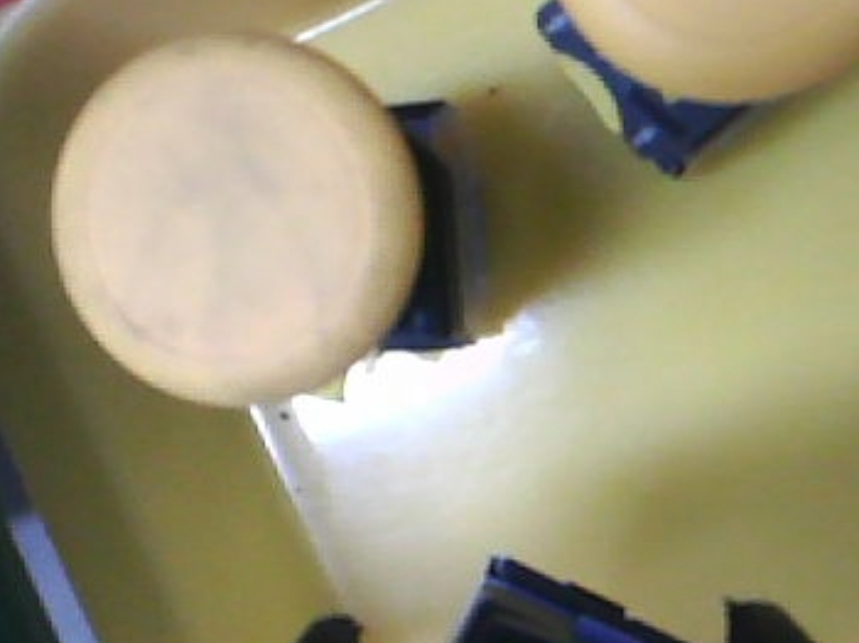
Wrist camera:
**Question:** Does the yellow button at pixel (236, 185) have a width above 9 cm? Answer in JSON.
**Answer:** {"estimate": false}

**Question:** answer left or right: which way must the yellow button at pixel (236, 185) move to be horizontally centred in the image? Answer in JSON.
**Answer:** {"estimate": "right"}

